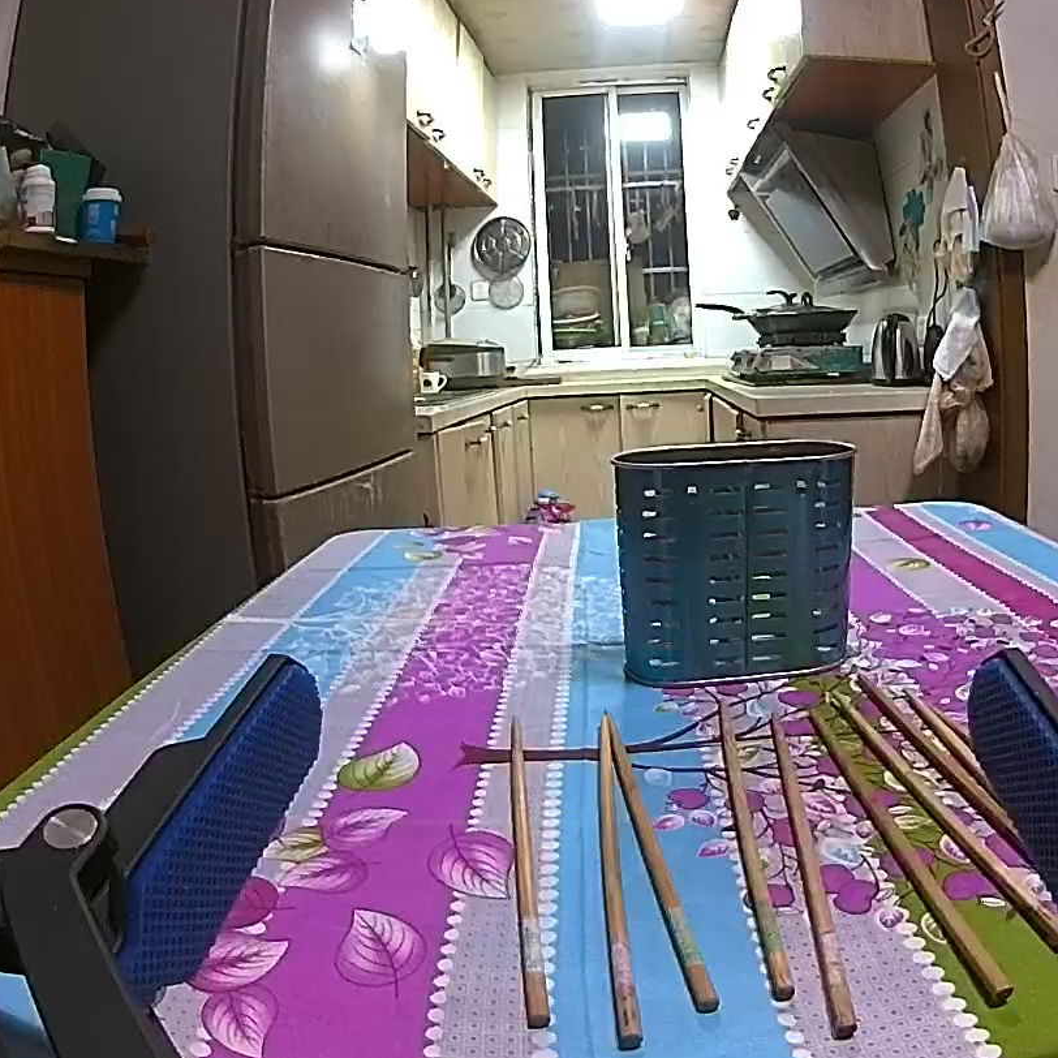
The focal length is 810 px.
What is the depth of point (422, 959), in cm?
23.6
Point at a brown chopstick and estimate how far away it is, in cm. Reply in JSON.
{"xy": [942, 907], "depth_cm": 24.3}
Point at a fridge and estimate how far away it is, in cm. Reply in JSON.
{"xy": [203, 55], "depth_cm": 96.8}
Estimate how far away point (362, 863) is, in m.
0.29
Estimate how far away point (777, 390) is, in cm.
224.5
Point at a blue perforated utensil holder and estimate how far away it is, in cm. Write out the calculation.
Location: (732, 537)
Endpoints: (621, 569), (849, 554)
Size in pixels = √((849 − 621)² + (569 − 554)²) = 228 px
Actual size ≈ 14.1 cm
Depth = focal length × actual size ÷ size in pixels = 810 × 14.1 ÷ 228 = 50.1 cm
